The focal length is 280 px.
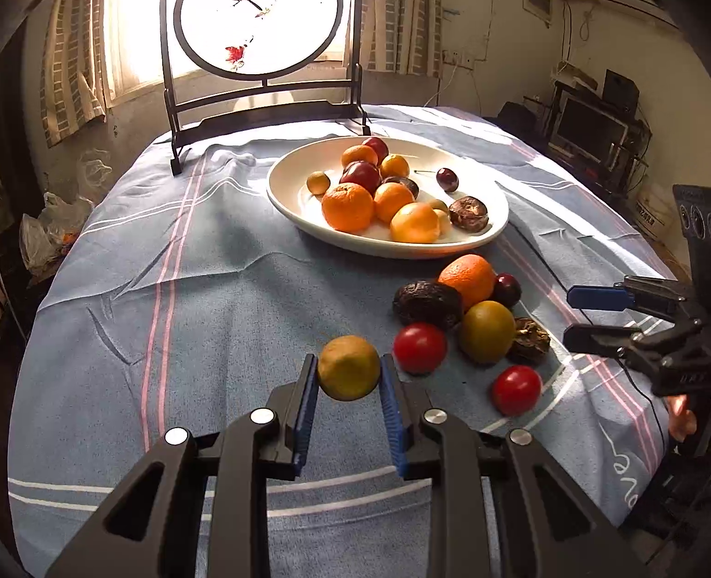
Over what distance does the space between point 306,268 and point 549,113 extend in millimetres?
1786

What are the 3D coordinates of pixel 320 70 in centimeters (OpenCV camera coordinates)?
(-14.0, -91.2, 91.9)

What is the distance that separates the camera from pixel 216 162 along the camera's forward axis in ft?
1.194

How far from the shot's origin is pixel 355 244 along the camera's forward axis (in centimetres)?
20.4

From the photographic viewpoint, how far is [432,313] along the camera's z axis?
0.162 metres

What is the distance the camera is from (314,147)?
334mm

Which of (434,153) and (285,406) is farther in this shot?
(434,153)

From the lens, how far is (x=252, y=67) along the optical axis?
13.95 inches

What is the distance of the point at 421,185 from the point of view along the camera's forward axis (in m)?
0.327

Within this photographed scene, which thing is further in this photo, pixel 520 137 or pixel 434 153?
pixel 520 137

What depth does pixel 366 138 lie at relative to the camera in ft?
1.200

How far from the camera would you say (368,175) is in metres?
0.257

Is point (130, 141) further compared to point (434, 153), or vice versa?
point (130, 141)

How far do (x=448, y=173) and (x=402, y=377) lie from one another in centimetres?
25.0

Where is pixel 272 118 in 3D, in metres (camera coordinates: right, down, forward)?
(-0.151, -0.316, 0.439)

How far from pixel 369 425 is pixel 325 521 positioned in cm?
5.9

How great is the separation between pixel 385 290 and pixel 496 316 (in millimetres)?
84
